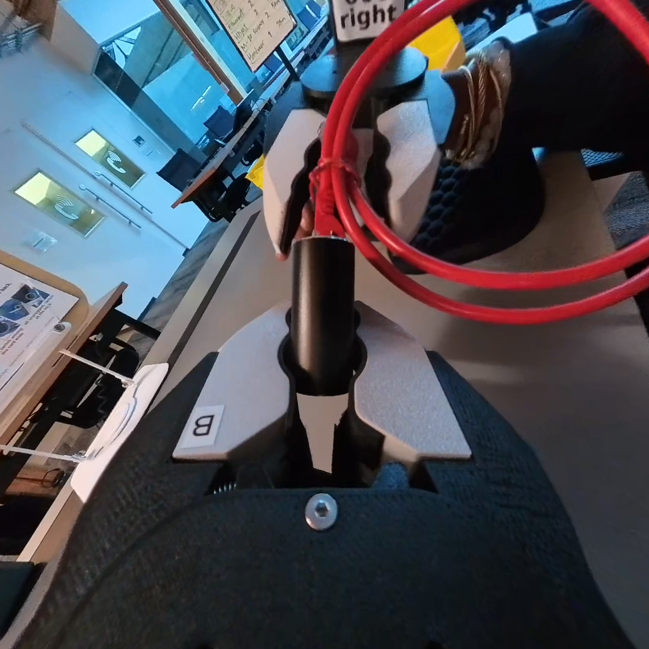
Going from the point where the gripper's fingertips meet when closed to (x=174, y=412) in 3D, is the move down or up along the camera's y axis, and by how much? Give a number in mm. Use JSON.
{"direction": "down", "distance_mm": 33}

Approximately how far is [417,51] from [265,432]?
219 millimetres

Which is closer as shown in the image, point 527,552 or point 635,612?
point 527,552

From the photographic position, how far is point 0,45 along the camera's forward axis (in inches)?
126.76

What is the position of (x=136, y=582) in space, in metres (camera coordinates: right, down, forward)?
(-0.029, 0.039, 0.041)

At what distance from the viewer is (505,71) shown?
198mm

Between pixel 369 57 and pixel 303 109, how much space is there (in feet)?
0.212

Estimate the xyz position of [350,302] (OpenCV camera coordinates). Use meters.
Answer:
(0.009, -0.008, 0.093)

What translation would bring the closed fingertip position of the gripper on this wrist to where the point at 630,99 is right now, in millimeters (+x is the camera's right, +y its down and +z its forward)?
(204, -140, 38)

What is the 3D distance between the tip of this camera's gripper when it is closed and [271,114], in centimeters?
11.8

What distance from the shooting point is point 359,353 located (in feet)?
0.319

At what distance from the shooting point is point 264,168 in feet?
0.460

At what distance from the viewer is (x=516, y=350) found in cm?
16.3

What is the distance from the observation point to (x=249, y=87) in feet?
14.170

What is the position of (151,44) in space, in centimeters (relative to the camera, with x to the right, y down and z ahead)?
(-273.0, -441.7, 429.9)

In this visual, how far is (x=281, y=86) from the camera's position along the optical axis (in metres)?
2.757

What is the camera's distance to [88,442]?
2742mm

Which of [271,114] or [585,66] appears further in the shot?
[585,66]

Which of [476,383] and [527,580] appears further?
[476,383]

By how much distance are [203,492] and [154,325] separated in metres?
4.257

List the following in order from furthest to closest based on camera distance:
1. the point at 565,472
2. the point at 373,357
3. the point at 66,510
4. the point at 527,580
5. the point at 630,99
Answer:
the point at 66,510, the point at 630,99, the point at 565,472, the point at 373,357, the point at 527,580

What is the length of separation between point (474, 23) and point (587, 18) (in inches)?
82.48

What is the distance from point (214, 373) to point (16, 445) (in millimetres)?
1890

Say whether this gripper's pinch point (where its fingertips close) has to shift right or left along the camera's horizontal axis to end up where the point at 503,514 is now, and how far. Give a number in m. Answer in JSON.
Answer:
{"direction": "right", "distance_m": 0.035}

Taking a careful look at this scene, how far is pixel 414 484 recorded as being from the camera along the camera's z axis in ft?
0.215

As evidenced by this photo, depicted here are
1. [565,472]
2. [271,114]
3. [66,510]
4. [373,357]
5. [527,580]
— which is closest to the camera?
[527,580]

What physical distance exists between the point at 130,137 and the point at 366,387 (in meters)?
6.225
